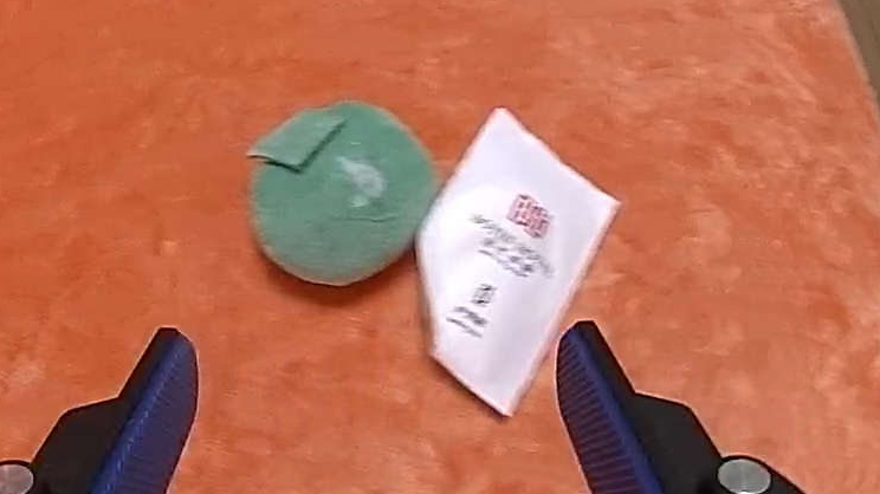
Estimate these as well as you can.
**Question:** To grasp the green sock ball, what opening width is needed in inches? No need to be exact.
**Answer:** About 3 inches

